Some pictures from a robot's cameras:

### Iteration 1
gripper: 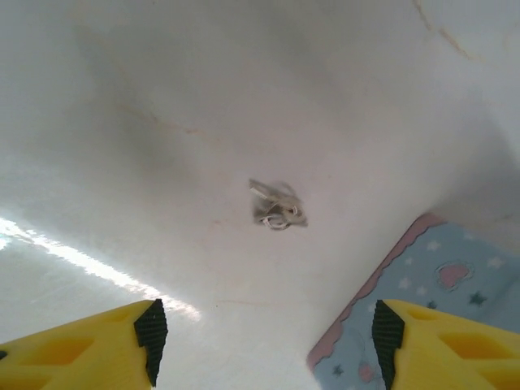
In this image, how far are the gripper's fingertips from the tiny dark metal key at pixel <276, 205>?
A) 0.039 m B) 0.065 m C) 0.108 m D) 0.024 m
B

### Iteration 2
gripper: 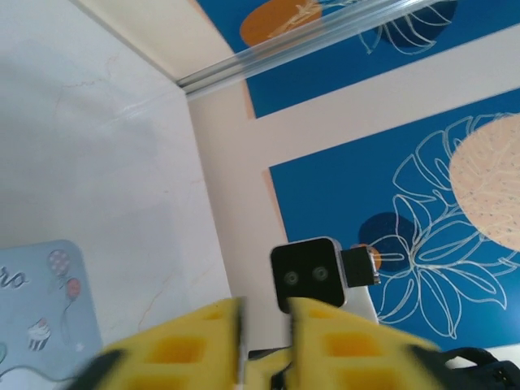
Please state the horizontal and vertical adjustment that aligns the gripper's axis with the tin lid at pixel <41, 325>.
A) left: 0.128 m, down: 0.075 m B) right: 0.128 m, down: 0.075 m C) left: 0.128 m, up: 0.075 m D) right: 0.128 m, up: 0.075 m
A

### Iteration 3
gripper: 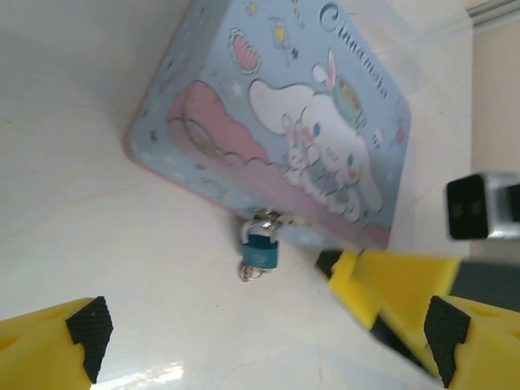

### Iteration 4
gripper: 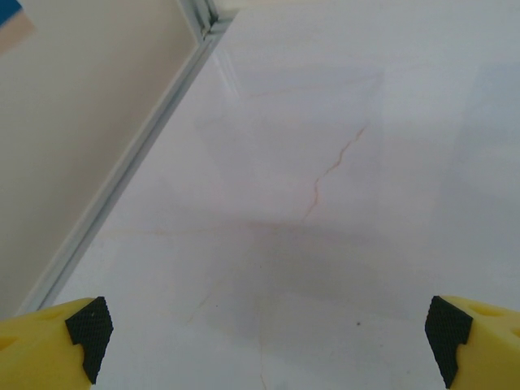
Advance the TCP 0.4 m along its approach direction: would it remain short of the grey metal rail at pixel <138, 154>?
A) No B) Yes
A
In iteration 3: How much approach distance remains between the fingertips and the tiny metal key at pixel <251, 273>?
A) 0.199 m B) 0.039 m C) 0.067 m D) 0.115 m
D
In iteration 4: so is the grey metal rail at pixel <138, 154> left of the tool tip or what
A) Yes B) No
A
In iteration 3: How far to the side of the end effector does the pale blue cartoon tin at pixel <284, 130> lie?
right: 0.010 m
